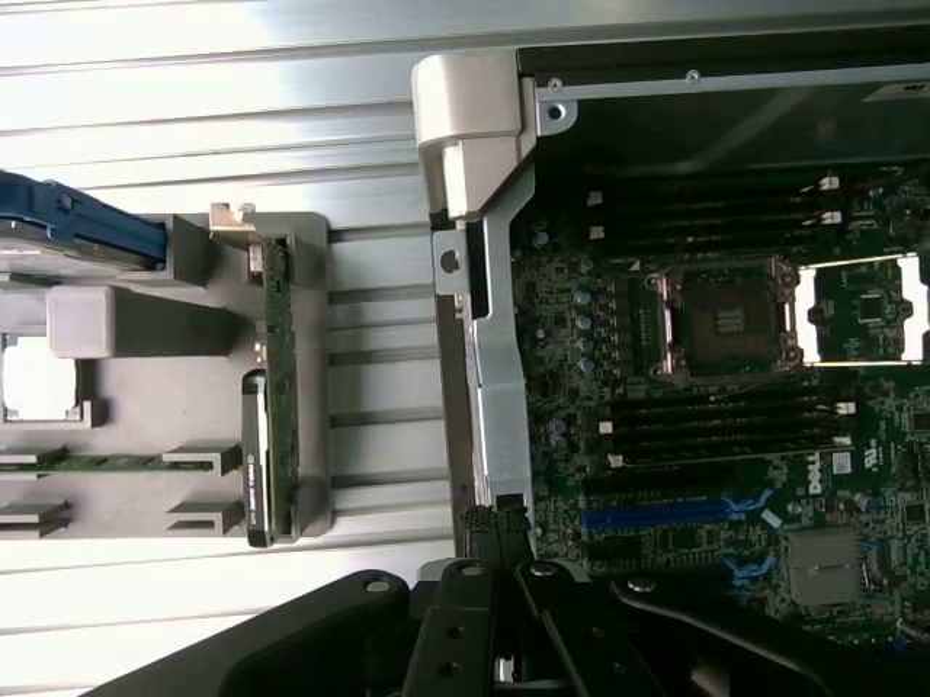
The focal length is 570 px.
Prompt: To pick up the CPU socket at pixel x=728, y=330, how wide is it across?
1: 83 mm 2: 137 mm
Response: 1

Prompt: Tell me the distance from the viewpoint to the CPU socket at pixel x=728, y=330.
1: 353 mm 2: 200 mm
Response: 1

